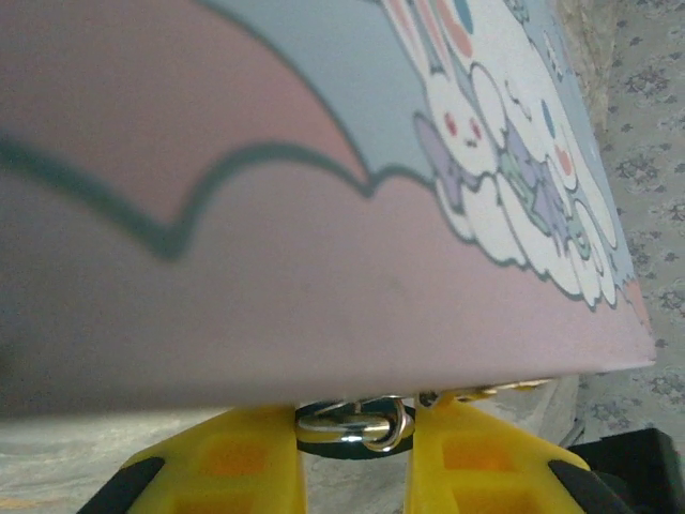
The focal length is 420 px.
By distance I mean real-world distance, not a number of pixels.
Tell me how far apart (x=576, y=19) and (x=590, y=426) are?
54.1cm

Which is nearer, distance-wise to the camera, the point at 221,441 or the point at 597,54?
the point at 221,441

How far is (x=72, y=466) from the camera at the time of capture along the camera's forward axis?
117 millimetres

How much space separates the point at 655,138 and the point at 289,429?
0.67 m

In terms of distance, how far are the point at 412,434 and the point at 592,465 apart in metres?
0.14

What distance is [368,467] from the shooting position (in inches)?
8.68

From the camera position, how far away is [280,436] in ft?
0.23

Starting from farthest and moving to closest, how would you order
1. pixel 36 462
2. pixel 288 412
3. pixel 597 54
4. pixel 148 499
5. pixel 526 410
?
1. pixel 597 54
2. pixel 526 410
3. pixel 36 462
4. pixel 288 412
5. pixel 148 499

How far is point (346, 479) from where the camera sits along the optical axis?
20.8 cm

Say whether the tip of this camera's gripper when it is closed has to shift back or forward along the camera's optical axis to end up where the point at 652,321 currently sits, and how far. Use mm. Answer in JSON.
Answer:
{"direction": "forward", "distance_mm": 469}

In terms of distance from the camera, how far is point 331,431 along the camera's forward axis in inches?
2.76

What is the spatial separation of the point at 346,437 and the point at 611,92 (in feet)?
2.26

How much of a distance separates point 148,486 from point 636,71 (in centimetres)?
72.1

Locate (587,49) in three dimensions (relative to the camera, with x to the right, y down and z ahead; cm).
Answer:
(25.4, -22.0, 44.0)

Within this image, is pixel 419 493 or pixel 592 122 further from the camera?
pixel 592 122

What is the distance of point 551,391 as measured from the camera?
469 mm

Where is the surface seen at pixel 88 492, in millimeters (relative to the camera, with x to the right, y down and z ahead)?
(-75, 68, 121)

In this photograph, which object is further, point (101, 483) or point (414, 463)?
point (101, 483)

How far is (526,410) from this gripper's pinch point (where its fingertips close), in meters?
0.38

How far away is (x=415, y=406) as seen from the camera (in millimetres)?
79

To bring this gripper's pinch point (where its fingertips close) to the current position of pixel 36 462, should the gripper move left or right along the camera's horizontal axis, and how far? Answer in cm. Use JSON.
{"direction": "left", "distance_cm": 8.4}

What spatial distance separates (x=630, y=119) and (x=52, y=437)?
0.70 metres

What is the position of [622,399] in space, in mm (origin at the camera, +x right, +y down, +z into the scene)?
(388, 201, 586)

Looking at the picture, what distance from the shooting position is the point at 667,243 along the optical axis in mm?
550

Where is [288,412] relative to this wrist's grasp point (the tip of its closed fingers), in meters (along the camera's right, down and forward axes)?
(-0.012, -0.006, -0.015)

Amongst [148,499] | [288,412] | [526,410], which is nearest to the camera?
[148,499]

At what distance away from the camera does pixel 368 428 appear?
0.232 feet
